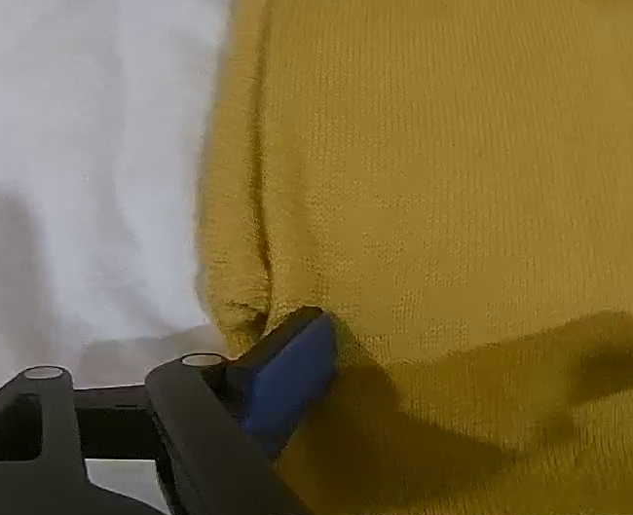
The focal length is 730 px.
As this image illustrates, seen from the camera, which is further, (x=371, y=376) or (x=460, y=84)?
(x=460, y=84)

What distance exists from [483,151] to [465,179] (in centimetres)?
1.0

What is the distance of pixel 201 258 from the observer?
16.3cm

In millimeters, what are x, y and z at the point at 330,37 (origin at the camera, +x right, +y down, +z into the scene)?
(3, -58, 187)

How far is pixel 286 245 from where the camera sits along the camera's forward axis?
15.9 centimetres

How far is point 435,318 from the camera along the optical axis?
0.505 feet

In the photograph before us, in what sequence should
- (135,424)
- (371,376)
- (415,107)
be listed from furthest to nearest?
(415,107) → (371,376) → (135,424)

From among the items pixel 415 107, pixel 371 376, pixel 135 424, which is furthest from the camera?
pixel 415 107

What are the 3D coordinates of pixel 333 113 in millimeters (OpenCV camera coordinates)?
(4, -35, 177)

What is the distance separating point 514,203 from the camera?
0.168 metres

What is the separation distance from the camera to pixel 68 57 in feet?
0.604

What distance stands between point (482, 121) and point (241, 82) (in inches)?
2.46

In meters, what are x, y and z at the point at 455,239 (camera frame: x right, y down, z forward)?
(0.031, -0.004, 0.163)

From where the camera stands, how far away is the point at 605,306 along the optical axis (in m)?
0.157

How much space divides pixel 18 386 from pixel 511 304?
0.104 meters

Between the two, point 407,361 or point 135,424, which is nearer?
point 135,424

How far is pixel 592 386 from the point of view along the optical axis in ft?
0.490

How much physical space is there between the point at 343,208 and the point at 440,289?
0.029 m

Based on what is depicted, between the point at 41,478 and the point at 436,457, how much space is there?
0.088 meters

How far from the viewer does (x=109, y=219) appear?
165 mm

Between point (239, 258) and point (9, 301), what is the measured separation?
0.176ft

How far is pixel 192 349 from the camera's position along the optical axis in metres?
0.153
